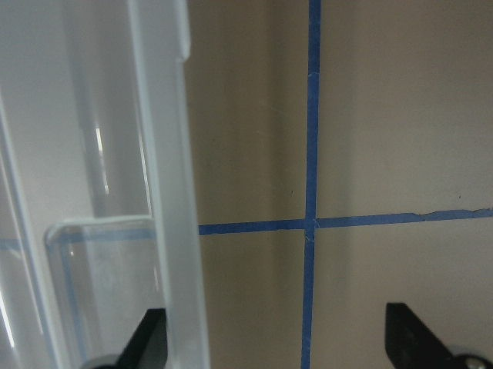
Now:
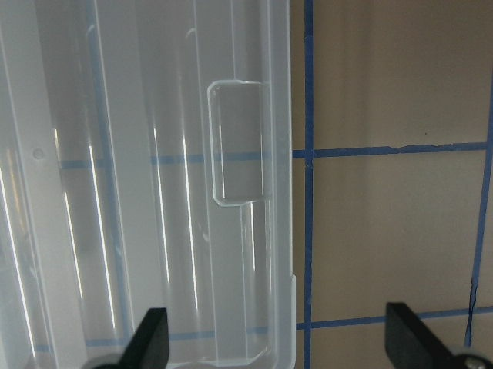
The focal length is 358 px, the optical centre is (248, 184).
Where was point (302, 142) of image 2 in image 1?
[301, 210]
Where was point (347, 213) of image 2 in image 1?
[356, 293]
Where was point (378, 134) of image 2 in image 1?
[400, 199]
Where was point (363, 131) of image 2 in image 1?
[380, 195]
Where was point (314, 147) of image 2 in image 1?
[317, 216]
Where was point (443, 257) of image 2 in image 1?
[469, 339]
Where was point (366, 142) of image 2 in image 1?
[384, 208]
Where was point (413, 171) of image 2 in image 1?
[441, 242]
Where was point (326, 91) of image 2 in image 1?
[334, 145]
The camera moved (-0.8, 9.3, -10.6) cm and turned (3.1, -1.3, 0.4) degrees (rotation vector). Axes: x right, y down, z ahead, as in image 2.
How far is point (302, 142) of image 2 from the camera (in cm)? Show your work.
In image 1: (301, 210)
Lens distortion: small
Corrected for the turn = (301, 210) rotated by (-3.1, 1.3, -0.4) degrees = (310, 229)
Parallax in y = 229 - 142 = 87 px
Pixels from centre = 229 - 184 = 45 px
Depth = (focal length * move down - pixels from centre * move ahead) / parallax = (358 * 9.3 - 45 * (-10.6)) / 87 = (3329.4 - (-477)) / 87 = 3806.4 / 87 = 43.8 cm
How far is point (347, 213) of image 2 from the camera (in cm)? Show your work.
In image 1: (356, 293)
Lens distortion: small
Corrected for the turn = (356, 293) rotated by (-3.1, 1.3, -0.4) degrees = (368, 315)
Parallax in y = 315 - 213 = 102 px
Pixels from centre = 315 - 184 = 131 px
Depth = (focal length * move down - pixels from centre * move ahead) / parallax = (358 * 9.3 - 131 * (-10.6)) / 102 = (3329.4 - (-1388.6)) / 102 = 4718 / 102 = 46.3 cm
